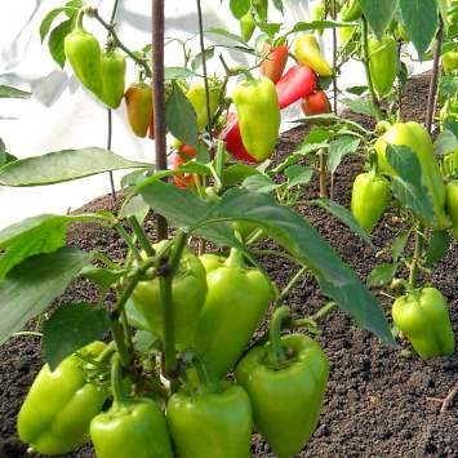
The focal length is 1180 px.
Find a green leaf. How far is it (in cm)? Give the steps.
Position in the image: (281, 234)
Opposite edges: (155, 182), (392, 342)
Apparent size = sqrt((392 - 155)^2 + (342 - 182)^2) = 286 px
True size: about 18.7 cm
Distance from the camera = focal length * true size / apparent size = 1180 * 18.7 / 286 = 77.2 cm
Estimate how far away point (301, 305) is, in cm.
142.2
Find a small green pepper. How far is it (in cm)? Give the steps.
Position in the image: (425, 321)
Opposite edges: (409, 293), (444, 355)
Apparent size = sqrt((444 - 409)^2 + (355 - 293)^2) = 71 px
True size: about 7.6 cm
Distance from the camera = focal length * true size / apparent size = 1180 * 7.6 / 71 = 126.3 cm
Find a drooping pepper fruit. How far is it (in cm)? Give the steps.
Position in the image: (231, 312)
Opposite edges: (212, 377), (240, 253)
Apparent size = sqrt((240 - 212)^2 + (377 - 253)^2) = 127 px
True size: about 9.6 cm
Distance from the camera = focal length * true size / apparent size = 1180 * 9.6 / 127 = 89.2 cm
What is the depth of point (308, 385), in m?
0.898
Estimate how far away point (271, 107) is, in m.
1.262
